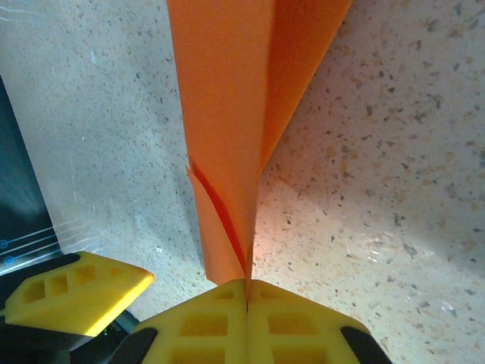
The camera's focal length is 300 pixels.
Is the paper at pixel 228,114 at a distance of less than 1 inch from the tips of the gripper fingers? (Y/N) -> N.
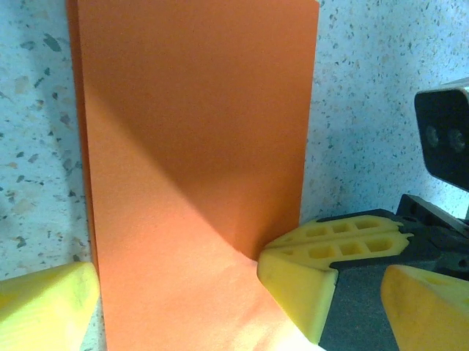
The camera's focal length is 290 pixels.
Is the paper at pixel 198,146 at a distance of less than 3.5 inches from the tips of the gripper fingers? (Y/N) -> Y.
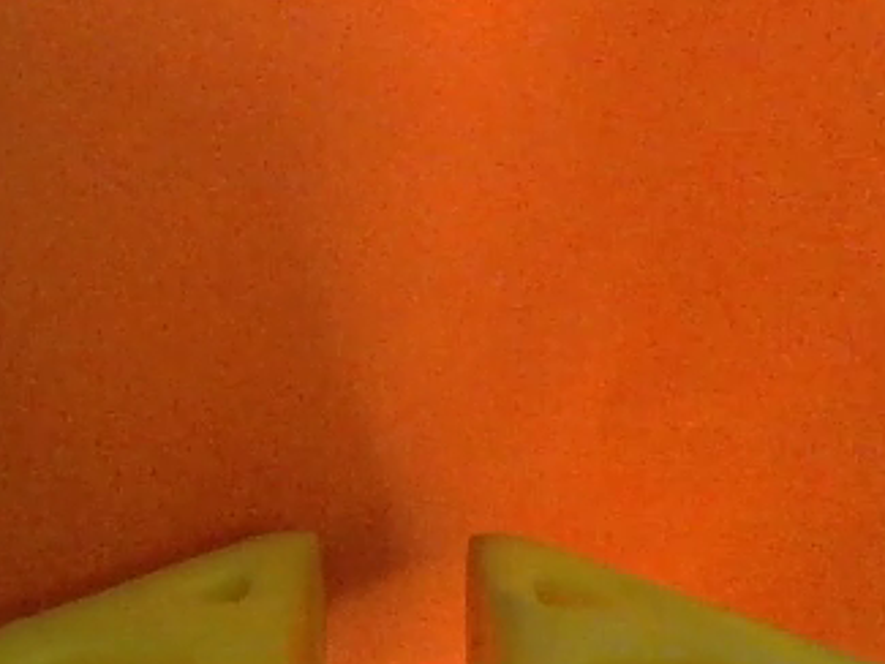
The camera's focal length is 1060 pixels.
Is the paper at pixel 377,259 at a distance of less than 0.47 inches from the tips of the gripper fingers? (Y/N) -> N.
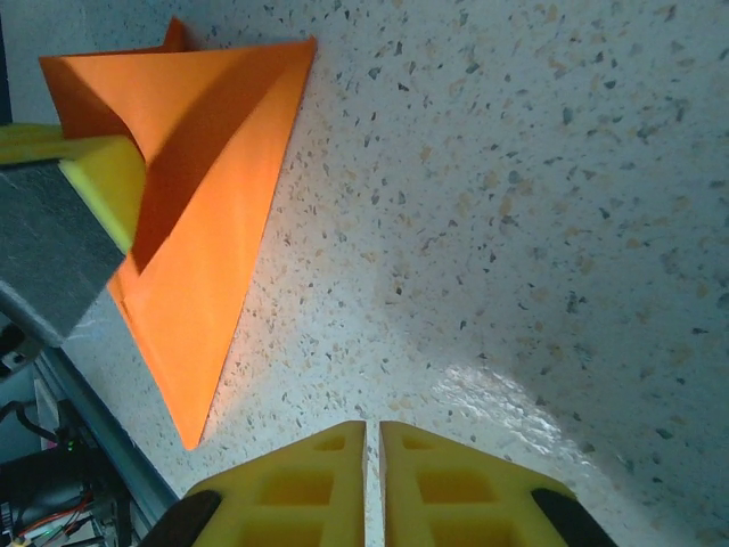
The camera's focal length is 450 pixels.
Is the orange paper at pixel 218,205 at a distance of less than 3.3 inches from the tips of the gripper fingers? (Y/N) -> N.
